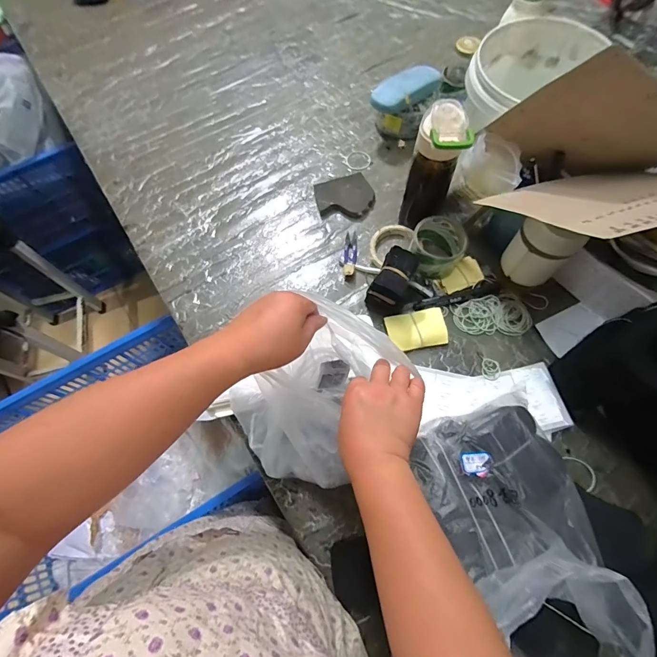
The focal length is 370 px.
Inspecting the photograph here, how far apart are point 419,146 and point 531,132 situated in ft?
0.521

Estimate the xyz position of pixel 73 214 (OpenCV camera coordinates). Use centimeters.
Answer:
(-84.7, -37.7, 122.4)

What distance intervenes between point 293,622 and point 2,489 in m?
0.242

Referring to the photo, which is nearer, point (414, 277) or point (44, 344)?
point (414, 277)

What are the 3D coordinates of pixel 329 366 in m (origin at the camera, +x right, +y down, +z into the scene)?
(0.002, 0.048, 0.465)

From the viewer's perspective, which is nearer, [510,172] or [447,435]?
[447,435]

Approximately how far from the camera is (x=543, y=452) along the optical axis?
441 millimetres

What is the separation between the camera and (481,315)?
0.600 m

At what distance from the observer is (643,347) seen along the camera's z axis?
0.405 m

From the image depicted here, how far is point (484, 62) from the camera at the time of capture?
0.616 meters

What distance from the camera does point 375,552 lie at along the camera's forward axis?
12.40 inches

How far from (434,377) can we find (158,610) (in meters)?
0.445

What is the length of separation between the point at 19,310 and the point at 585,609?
5.643ft

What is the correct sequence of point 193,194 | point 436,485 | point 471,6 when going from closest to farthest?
point 436,485
point 193,194
point 471,6

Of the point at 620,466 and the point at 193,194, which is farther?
the point at 193,194

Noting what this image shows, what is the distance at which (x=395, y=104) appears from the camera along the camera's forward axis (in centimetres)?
66.1

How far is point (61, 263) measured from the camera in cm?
131.5

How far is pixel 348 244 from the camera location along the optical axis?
26.09 inches

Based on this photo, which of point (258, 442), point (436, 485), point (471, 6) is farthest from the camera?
point (471, 6)

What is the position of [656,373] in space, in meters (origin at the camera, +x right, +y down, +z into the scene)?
(0.360, 0.049, 0.404)

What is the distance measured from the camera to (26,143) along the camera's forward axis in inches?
39.01

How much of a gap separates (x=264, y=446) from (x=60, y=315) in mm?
1428

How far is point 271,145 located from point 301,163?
78 mm
